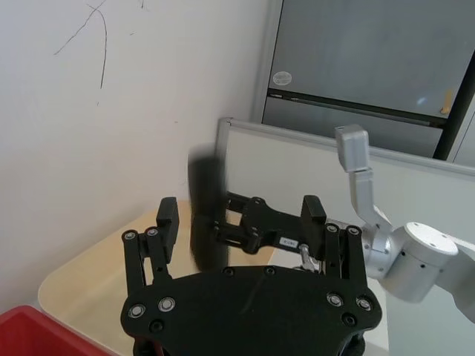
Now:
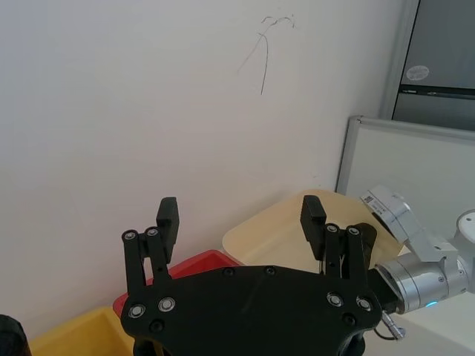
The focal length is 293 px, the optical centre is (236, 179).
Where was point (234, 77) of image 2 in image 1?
[52, 60]
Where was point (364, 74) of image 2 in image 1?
[233, 74]
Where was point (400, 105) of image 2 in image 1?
[268, 108]
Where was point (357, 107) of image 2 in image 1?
[227, 108]
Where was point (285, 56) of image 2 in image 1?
[132, 42]
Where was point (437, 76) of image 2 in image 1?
[299, 82]
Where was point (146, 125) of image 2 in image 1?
out of view
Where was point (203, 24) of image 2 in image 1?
out of view
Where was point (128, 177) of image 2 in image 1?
out of view
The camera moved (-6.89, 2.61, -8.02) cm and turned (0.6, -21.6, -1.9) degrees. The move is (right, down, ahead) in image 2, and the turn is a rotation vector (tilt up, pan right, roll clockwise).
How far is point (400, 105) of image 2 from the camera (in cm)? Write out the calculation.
In image 1: (268, 108)
Lens distortion: small
Corrected for the turn = (268, 108) rotated by (-0.6, 21.6, 1.9) degrees = (393, 106)
Disparity in x = 393 - 400 = -7 px, too small to triangulate
Depth ≈ 103.4 cm
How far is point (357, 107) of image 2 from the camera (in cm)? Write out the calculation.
In image 1: (227, 108)
Lens distortion: small
Corrected for the turn = (227, 108) rotated by (-0.6, 21.6, 1.9) degrees = (344, 108)
Disparity in x = 344 - 357 = -13 px
Pixels from centre = 344 - 236 = 108 px
Depth = (focal length × move right - pixels from centre × move ahead) / disparity = (293 × (-6.89) - 108 × (-8.02)) / (-13) = (-2018.77 - (-866.16)) / (-13) = -1152.61 / (-13) = 88.7 cm
